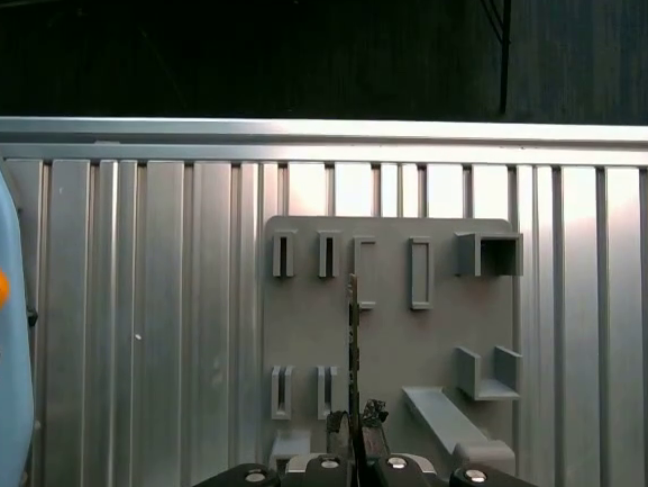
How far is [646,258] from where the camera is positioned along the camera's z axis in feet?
1.265

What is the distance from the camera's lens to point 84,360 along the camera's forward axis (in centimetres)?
36.4

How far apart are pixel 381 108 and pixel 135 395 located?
0.997 meters

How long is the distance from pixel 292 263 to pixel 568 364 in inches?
9.95

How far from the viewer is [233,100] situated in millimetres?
1174

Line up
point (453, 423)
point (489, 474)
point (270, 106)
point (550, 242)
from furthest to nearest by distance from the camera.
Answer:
point (270, 106) → point (550, 242) → point (453, 423) → point (489, 474)

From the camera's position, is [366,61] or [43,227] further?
[366,61]

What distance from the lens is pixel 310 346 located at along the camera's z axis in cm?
36.5

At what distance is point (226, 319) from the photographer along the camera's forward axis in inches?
14.52

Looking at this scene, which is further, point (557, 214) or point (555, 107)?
point (555, 107)

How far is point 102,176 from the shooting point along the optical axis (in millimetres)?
369

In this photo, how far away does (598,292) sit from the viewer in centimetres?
38.2

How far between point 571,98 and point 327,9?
705 millimetres

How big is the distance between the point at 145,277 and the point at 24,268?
9.8cm

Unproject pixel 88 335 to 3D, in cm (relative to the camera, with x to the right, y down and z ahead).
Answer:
(-19.5, 7.6, 36.5)

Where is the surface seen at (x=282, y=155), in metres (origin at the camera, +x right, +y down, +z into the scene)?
(-0.035, -0.074, 0.375)

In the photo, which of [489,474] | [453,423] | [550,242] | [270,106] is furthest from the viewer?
[270,106]

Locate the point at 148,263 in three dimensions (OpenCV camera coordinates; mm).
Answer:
(-145, 17, 368)

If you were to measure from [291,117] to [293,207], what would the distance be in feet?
2.824

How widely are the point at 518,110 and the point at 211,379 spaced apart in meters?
1.135

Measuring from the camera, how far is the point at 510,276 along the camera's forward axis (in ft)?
1.229

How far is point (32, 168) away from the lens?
366 millimetres

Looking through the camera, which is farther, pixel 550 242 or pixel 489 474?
pixel 550 242
